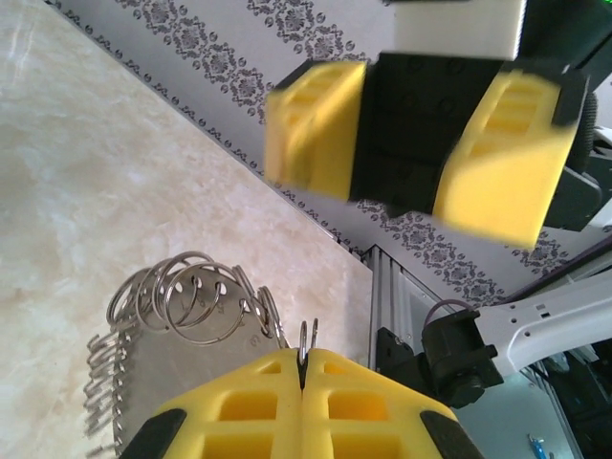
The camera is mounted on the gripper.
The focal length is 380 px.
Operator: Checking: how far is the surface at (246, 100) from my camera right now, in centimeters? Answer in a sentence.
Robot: The distance between the lens and the surface at (246, 100) is 65.2 cm.
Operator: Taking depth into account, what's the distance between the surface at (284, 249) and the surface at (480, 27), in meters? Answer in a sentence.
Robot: From the surface at (284, 249) to the surface at (480, 27) it is 0.418 m.
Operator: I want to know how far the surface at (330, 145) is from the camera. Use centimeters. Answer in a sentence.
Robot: Relative to the camera, the surface at (330, 145) sits at a depth of 13.5 cm.
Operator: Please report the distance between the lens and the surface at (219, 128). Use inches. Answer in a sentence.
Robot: The estimated depth of the surface at (219, 128) from the camera is 27.1 in.
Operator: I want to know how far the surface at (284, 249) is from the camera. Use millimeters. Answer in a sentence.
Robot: The surface at (284, 249) appears at a camera distance of 545 mm.
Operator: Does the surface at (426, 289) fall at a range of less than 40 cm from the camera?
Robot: No.
